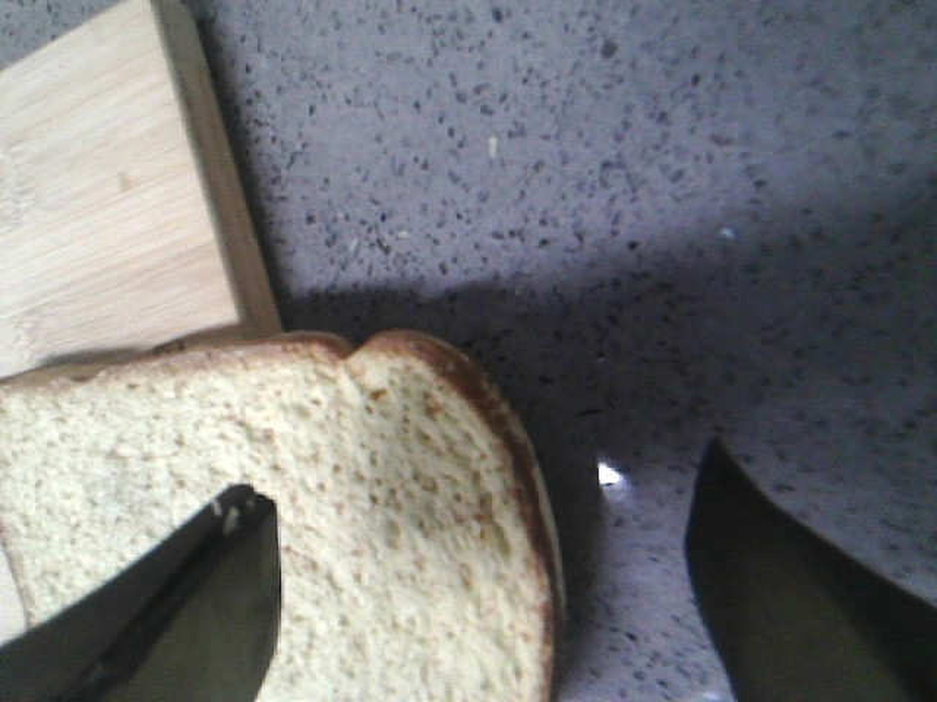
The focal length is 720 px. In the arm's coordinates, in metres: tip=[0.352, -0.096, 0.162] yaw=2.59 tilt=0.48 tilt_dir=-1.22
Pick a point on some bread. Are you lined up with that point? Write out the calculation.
Bread: pixel (391, 457)
Where the gripper would land: (538, 482)
Offset right in the image ≈ -0.029 m
Offset up in the image ≈ 0.005 m
Image right, in the arm's axes = (cos(yaw), sin(yaw)) = (cos(2.59), sin(2.59)) = (-0.852, 0.524)
Image up, in the arm's axes = (-sin(yaw), cos(yaw)) = (-0.524, -0.852)
Move = offset right × image right + offset up × image up = -0.029 × (-0.852, 0.524) + 0.005 × (-0.524, -0.852) = (0.022, -0.019) m
Target = tip + move = (0.352, -0.096) + (0.022, -0.019) = (0.374, -0.115) m
Length of the move = √(0.022² + (-0.019)²) = 0.029 m
Lined up (within 0.02 m)? 0.029 ≥ 0.02, so no
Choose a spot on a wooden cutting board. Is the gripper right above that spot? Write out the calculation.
Wooden cutting board: pixel (128, 244)
Where the gripper would land: (538, 482)
Offset right in the image ≈ -0.111 m
Offset up in the image ≈ 0.053 m
Image right, in the arm's axes = (cos(yaw), sin(yaw)) = (cos(2.59), sin(2.59)) = (-0.852, 0.524)
Image up, in the arm's axes = (-sin(yaw), cos(yaw)) = (-0.524, -0.852)
Move = offset right × image right + offset up × image up = -0.111 × (-0.852, 0.524) + 0.053 × (-0.524, -0.852) = (0.067, -0.103) m
Target = tip + move = (0.352, -0.096) + (0.067, -0.103) = (0.419, -0.199) m
Length of the move = √(0.067² + (-0.103)²) = 0.123 m
Lined up (within 0.02 m)? 0.123 ≥ 0.02, so no
